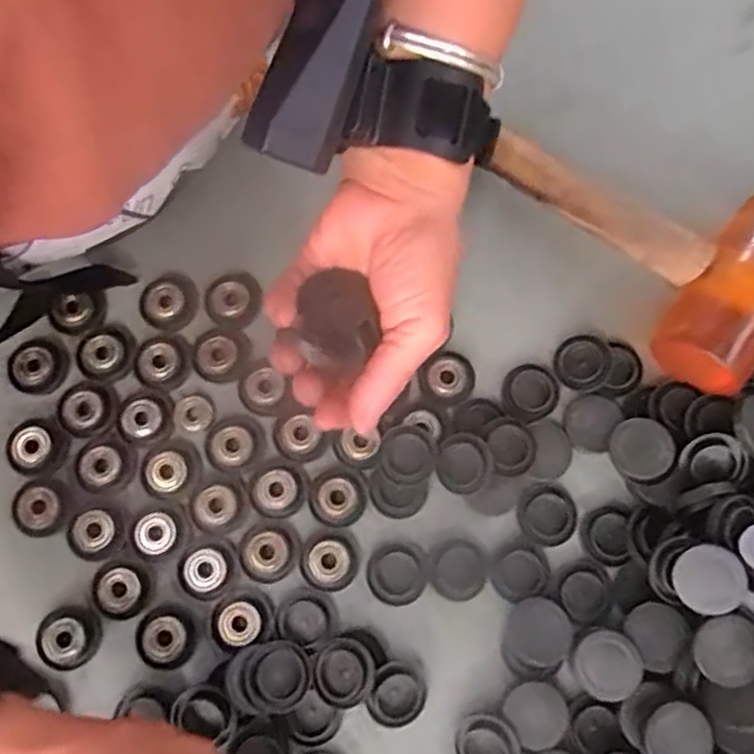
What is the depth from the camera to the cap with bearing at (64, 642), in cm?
37.0
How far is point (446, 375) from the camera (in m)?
0.397
